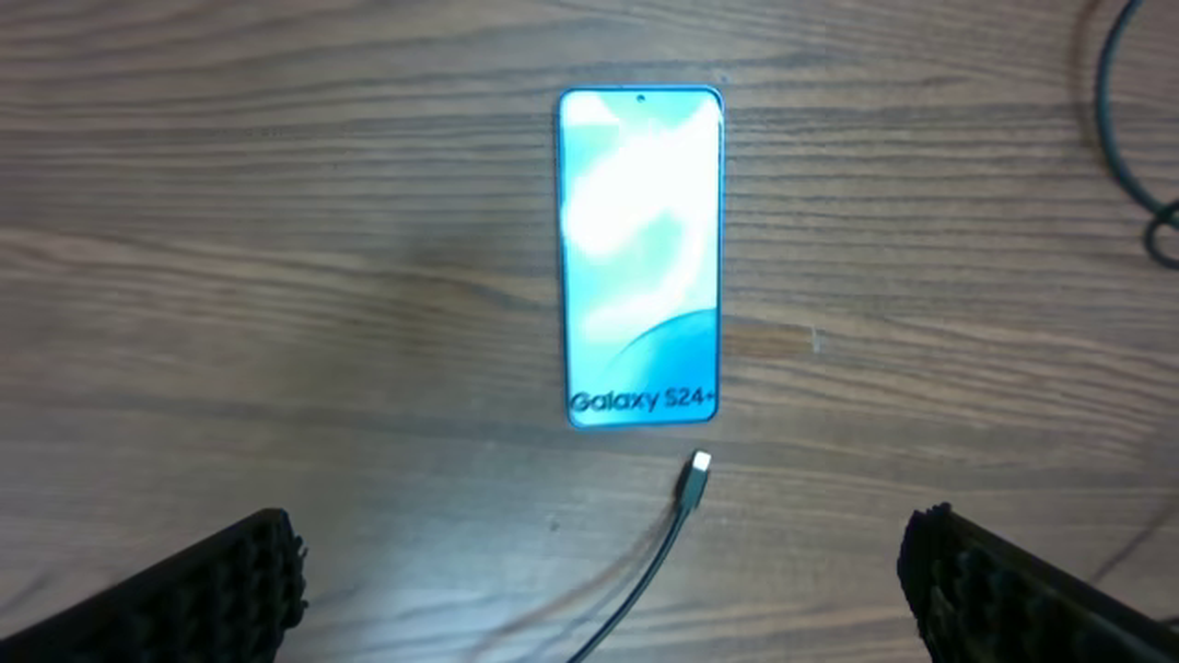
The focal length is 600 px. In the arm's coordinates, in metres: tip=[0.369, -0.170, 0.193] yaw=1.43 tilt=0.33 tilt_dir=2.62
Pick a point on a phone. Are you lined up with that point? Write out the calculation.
Phone: at (640, 135)
Spot straight below the gripper: (537, 343)
Offset right in the image ≈ 0.046 m
Offset up in the image ≈ 0.095 m
Image right, in the arm's axes = (cos(yaw), sin(yaw)) = (cos(1.43), sin(1.43)) = (0.140, 0.990)
Image up, in the arm's axes = (-sin(yaw), cos(yaw)) = (-0.990, 0.140)
Move = offset right × image right + offset up × image up = 0.046 × (0.140, 0.990) + 0.095 × (-0.990, 0.140) = (-0.088, 0.059) m
Target = tip + move = (0.369, -0.170) + (-0.088, 0.059) = (0.281, -0.111) m
Distance to move = √((-0.088)² + 0.059²) = 0.106 m
Lined up (within 0.02 m)? 0.106 ≥ 0.02, so no
